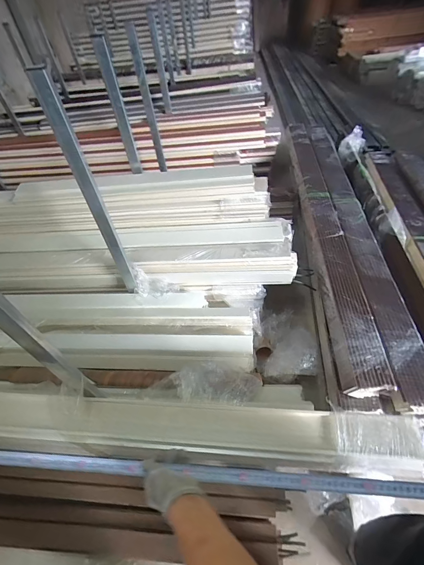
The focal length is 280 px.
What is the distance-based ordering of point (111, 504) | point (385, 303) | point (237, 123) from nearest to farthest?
1. point (111, 504)
2. point (385, 303)
3. point (237, 123)

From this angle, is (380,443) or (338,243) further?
(338,243)

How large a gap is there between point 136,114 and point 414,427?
7.414ft

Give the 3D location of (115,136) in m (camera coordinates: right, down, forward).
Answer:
(-0.712, -1.080, 2.080)

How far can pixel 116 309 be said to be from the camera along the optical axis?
1275 millimetres

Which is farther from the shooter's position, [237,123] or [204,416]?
[237,123]

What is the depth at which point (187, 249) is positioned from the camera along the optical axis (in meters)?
1.33

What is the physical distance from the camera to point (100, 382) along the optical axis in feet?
3.91

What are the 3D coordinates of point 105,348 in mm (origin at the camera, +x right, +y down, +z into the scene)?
(-453, 279, 1195)

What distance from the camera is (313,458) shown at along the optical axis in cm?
69.7

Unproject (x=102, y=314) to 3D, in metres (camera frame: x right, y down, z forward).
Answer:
(-0.498, 0.148, 1.283)

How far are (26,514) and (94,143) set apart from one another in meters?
2.22

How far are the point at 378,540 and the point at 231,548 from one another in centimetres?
63.4

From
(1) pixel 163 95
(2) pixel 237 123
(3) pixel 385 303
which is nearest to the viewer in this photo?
(3) pixel 385 303

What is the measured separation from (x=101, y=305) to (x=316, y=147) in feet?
5.86

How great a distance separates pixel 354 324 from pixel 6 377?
148.9cm

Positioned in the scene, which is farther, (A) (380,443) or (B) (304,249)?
(B) (304,249)

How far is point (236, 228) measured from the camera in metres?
1.44

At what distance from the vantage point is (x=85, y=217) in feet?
4.90

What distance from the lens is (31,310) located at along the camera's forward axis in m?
1.35

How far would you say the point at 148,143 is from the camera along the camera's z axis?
6.680 ft

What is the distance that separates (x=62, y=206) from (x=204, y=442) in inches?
52.71

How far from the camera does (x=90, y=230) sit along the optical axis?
1.54 meters
